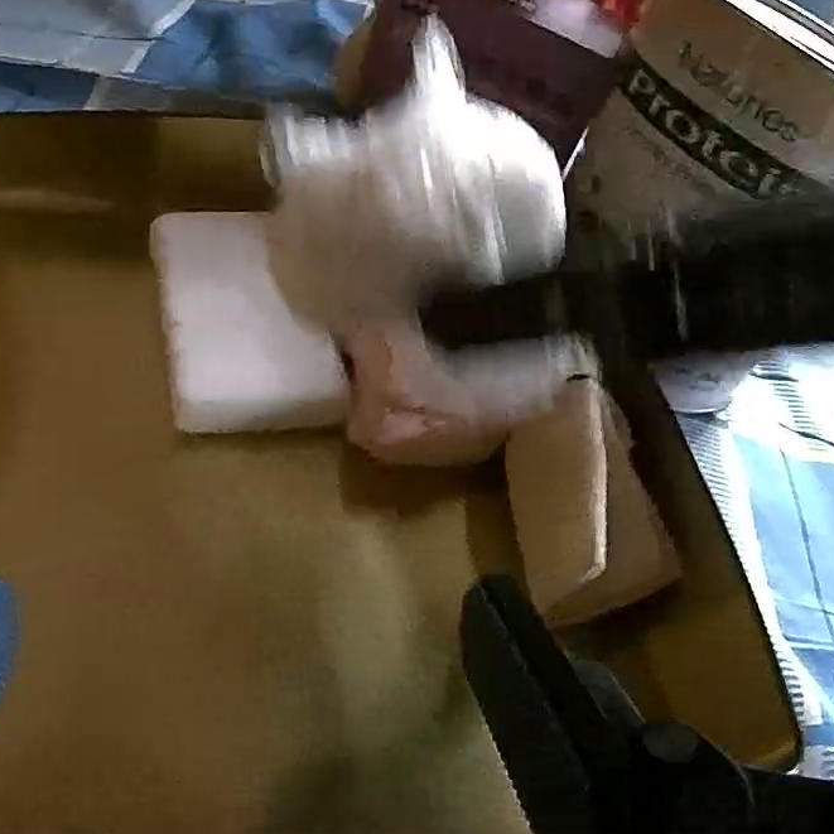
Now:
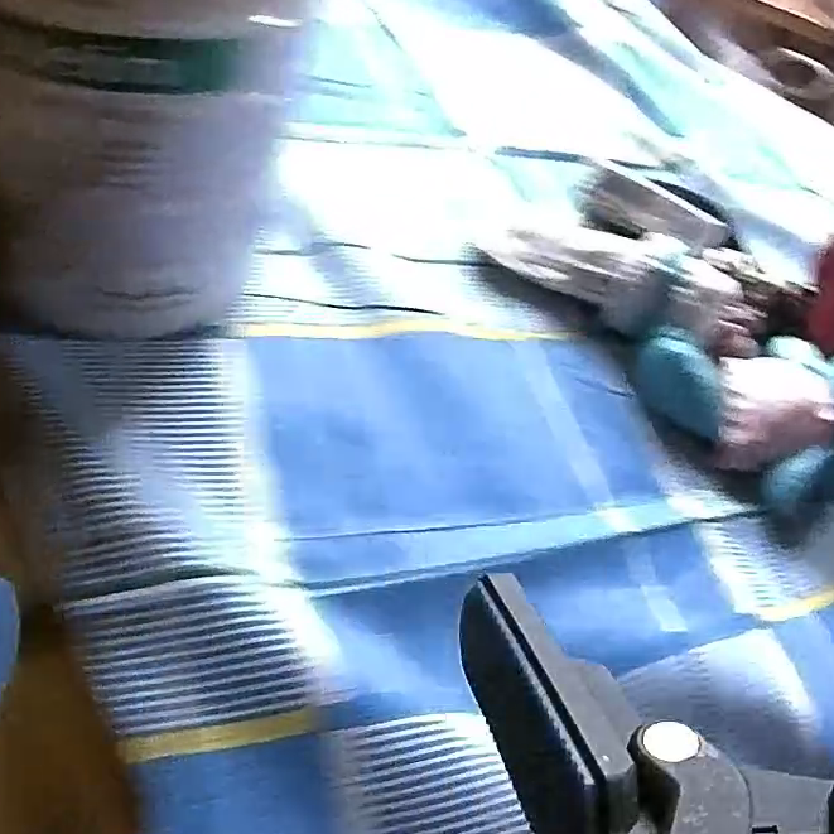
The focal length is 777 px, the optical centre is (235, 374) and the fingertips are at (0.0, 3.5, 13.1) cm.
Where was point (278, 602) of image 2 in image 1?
[777, 640]
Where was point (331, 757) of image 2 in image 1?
[809, 763]
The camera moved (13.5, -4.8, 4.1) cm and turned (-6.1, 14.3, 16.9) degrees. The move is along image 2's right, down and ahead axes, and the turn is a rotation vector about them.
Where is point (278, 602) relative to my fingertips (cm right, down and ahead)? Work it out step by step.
Match in image 1: (777, 640)
Lens distortion: too large to triangulate
Estimated depth ≈ 21.9 cm
Right of the camera ≈ 1.2 cm
Down from the camera ≈ 6.6 cm
Offset = (right, down, depth) − fingertips = (1.2, 6.6, 21.9) − (0.0, 3.5, 13.1) = (1.2, 3.1, 8.8) cm
Would closing now pinch that exact spot? no
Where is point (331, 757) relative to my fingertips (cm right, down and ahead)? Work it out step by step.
Match in image 1: (809, 763)
Lens distortion: too large to triangulate
Estimated depth ≈ 19.1 cm
Right of the camera ≈ 2.6 cm
Down from the camera ≈ 10.3 cm
Offset = (right, down, depth) − fingertips = (2.6, 10.3, 19.1) − (0.0, 3.5, 13.1) = (2.6, 6.8, 6.0) cm
Would closing now pinch that exact spot? no
